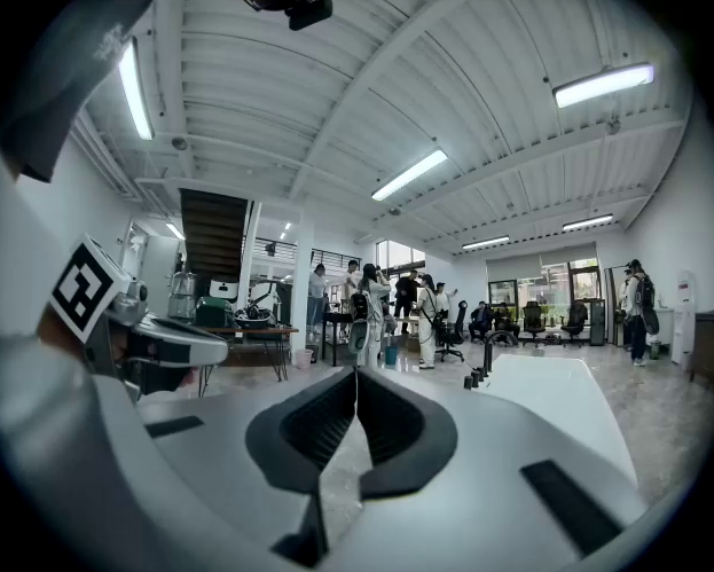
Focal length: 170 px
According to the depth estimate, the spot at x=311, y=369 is 2.6 m from the camera.
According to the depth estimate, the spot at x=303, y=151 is 2.0 m from the camera.
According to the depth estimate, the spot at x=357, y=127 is 1.6 m from the camera.
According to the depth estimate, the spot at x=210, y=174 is 2.1 m from the camera.
